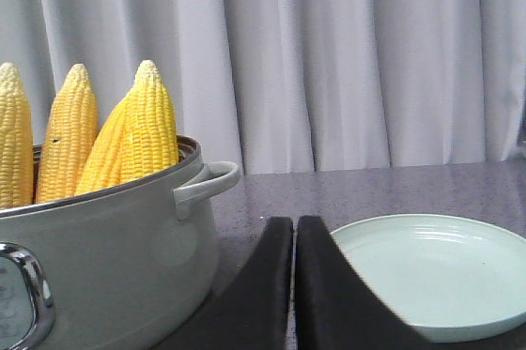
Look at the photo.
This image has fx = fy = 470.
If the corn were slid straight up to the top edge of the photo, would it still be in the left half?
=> yes
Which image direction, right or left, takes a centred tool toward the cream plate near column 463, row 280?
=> right
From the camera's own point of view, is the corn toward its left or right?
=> left
